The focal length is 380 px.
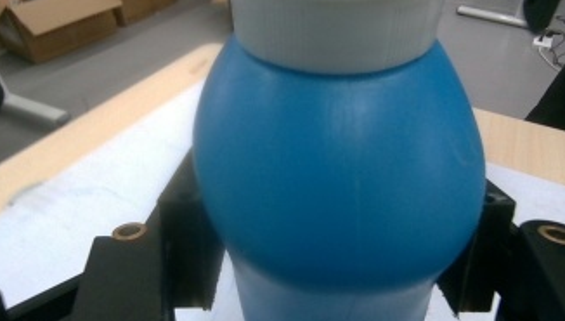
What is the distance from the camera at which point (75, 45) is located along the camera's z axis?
2076 millimetres

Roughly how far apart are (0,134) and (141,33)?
3.353ft

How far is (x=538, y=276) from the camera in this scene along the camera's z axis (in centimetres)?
6.5

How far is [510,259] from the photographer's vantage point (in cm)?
7.7

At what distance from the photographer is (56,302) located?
0.066m

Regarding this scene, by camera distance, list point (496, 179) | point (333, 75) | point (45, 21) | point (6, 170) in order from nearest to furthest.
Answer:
point (333, 75)
point (496, 179)
point (6, 170)
point (45, 21)

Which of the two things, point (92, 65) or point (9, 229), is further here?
point (92, 65)

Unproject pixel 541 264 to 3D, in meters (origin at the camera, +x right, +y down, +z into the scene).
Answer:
(0.044, 0.018, 0.064)

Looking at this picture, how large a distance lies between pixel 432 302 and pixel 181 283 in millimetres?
208

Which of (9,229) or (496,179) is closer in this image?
(9,229)

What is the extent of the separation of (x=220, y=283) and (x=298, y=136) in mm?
219

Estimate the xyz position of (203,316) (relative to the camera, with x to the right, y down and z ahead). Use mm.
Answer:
(-49, 97, 235)

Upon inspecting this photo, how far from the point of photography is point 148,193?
317mm

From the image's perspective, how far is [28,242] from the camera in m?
0.280

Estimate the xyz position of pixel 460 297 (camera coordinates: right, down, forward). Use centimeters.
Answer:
(3.9, 3.0, 8.3)

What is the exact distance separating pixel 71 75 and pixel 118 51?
307 mm

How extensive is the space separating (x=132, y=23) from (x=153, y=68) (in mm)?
676

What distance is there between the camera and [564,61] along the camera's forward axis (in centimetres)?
199.4

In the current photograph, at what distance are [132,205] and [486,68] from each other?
2.084 m

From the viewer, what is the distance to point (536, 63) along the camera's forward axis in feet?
6.492

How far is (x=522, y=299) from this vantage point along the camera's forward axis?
0.070 m

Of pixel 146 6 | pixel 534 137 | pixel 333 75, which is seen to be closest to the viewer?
pixel 333 75

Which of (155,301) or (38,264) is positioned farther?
(38,264)
